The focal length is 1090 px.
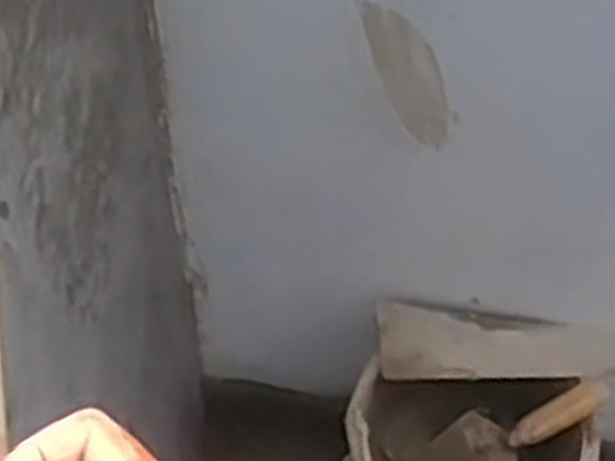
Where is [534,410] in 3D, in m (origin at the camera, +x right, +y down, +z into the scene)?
(0.268, 0.213, 1.292)

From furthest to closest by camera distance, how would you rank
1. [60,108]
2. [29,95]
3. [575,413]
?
[575,413] → [60,108] → [29,95]

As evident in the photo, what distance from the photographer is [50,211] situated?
0.70 m

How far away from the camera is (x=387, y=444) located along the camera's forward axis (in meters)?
1.35

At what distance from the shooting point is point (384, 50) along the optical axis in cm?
86.1

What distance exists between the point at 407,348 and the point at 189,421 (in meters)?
0.56

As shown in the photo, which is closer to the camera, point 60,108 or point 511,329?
point 60,108

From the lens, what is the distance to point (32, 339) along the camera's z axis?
0.70 metres

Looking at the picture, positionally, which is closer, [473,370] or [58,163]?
[58,163]

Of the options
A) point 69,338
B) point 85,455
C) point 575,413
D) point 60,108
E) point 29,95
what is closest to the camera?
point 85,455

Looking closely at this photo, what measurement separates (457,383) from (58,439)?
888mm

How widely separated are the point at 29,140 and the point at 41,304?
12.6cm

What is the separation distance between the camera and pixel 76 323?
0.81 m

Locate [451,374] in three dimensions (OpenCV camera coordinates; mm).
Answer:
(161, 161, 1225)

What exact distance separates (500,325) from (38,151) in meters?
0.76

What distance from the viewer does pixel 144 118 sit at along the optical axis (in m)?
0.95

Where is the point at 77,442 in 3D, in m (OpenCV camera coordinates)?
(-0.083, 0.076, 0.394)

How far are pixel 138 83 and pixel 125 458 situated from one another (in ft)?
1.80

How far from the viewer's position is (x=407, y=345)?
1.24 metres

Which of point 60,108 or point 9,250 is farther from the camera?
point 60,108

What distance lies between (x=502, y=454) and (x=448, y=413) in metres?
0.08

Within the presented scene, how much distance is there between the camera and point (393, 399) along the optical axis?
1.33 metres

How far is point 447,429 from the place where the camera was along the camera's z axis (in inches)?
52.33
